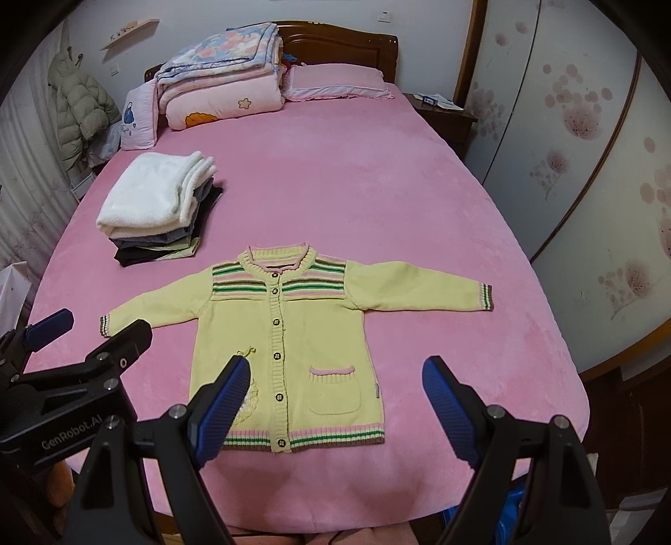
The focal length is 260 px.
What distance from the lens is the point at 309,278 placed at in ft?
1.70

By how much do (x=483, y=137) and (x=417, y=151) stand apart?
43.12 inches

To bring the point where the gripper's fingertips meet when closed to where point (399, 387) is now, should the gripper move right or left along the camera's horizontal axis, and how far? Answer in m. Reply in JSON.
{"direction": "right", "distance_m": 0.105}

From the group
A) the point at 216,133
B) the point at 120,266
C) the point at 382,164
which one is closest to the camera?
the point at 120,266

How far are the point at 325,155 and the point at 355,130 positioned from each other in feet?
0.87

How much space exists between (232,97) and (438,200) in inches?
42.33

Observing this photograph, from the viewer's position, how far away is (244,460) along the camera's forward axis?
1.058 ft

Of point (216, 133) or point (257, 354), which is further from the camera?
point (216, 133)

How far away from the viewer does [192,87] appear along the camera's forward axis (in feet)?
2.76

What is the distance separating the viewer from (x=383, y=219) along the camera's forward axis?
0.62 m

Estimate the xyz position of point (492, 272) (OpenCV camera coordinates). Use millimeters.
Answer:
(379, -38, 540)

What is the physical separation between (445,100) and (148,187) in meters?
1.88

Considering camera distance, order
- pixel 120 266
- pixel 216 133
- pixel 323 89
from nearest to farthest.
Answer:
1. pixel 120 266
2. pixel 216 133
3. pixel 323 89

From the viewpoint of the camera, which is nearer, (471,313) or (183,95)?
(471,313)

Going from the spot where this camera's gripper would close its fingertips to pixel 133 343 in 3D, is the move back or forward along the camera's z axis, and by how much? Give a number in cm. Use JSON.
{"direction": "back", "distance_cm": 2.0}

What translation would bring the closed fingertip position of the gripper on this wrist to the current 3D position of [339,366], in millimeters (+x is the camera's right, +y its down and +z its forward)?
(7, 95, 292)

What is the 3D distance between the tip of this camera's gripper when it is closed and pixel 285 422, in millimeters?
294

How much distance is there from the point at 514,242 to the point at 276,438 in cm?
74.7

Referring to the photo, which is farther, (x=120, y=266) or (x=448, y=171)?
(x=448, y=171)

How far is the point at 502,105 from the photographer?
1092 mm

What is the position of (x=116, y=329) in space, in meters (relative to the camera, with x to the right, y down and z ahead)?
(-0.499, 0.093, 0.429)

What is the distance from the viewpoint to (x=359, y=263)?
542mm

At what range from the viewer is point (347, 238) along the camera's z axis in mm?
584

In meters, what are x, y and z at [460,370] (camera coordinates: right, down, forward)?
(0.227, 0.150, 0.416)

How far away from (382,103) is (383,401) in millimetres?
1421

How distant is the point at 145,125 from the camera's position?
85.8 centimetres

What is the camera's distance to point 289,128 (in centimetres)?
93.7
